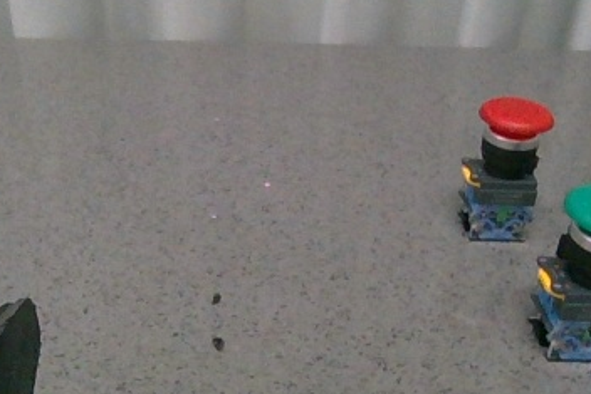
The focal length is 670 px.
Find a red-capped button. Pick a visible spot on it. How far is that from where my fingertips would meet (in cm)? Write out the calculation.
Where the fingertips would meet: at (301, 315), depth ≈ 10.2 cm
Red-capped button: at (514, 118), depth ≈ 35.3 cm
Forward = object depth − fingertip depth = 35.3 − 10.2 = 25.1 cm
Right of the fingertips ≈ 13.5 cm
Down from the fingertips ≈ -5.1 cm
Total distance = √(forward² + right² + down²) = √(25.1² + 13.5² + (-5.1)²) = 29.0 cm
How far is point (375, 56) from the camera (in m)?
0.672
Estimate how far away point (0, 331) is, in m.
0.086
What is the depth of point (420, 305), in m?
0.333
